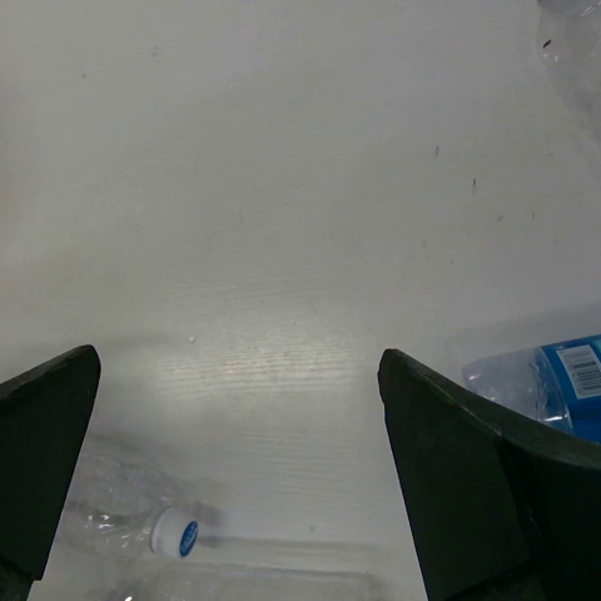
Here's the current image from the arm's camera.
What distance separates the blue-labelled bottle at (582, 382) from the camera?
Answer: Along the camera's viewing axis, the blue-labelled bottle at (582, 382) is 0.247 metres out.
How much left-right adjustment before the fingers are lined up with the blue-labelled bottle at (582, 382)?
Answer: The side-to-side move that centers the gripper on the blue-labelled bottle at (582, 382) is 0.172 metres right.
